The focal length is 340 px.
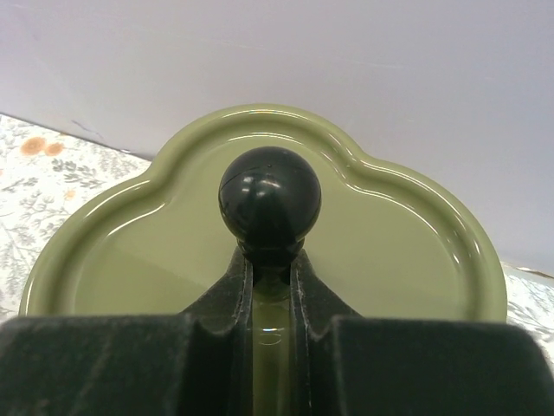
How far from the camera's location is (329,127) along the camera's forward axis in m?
0.185

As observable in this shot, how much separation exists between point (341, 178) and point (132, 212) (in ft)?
0.357

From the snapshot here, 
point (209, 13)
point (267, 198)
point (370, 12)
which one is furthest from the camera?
point (209, 13)

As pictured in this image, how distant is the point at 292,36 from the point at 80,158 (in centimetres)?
42.4

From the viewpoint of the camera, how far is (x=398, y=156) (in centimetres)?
32.9

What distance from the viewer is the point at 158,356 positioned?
0.104 ft

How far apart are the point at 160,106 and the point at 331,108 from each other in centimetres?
20.8

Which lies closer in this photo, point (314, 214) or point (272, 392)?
point (314, 214)

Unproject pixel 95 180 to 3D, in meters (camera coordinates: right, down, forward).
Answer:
(-0.274, -0.047, 0.509)

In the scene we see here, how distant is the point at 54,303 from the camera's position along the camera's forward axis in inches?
5.47

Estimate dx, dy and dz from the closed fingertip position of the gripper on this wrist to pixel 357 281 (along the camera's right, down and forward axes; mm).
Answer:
(38, 13, 7)

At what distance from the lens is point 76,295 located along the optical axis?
0.144 meters

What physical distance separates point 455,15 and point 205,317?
236mm

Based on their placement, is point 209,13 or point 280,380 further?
point 209,13

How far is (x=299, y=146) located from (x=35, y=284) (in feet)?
0.463

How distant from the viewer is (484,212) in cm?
35.5

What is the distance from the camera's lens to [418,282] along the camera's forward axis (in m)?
0.155

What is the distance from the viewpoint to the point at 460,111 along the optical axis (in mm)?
265

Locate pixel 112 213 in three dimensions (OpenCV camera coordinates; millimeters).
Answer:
(-78, 1, 160)

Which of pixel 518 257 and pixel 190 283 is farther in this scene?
pixel 518 257

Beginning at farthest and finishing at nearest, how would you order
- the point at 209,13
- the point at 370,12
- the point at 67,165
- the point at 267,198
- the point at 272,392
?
the point at 67,165 > the point at 209,13 > the point at 370,12 > the point at 272,392 > the point at 267,198

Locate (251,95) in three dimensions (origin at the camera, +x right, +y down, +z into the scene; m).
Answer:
(-0.025, -0.113, 0.330)

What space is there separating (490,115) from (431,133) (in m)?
0.046

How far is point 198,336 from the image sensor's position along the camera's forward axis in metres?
0.036

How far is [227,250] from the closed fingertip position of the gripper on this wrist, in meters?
0.025

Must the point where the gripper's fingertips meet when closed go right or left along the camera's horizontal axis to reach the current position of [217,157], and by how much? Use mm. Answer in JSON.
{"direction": "left", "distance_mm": 31}

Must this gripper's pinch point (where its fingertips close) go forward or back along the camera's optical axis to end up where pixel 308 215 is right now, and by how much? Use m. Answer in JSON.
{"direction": "back", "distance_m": 0.056}
